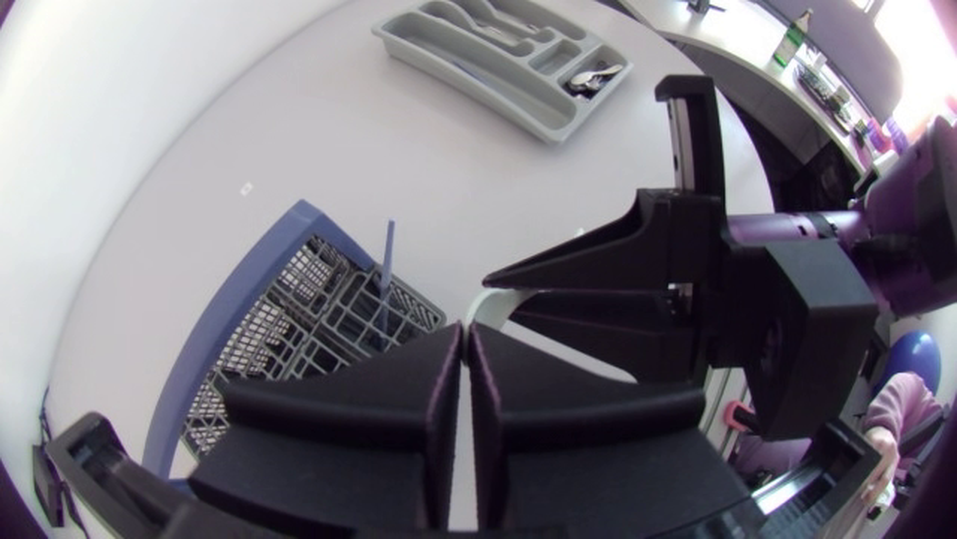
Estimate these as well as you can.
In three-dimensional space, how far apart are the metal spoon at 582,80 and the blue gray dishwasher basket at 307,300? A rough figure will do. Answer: 49cm
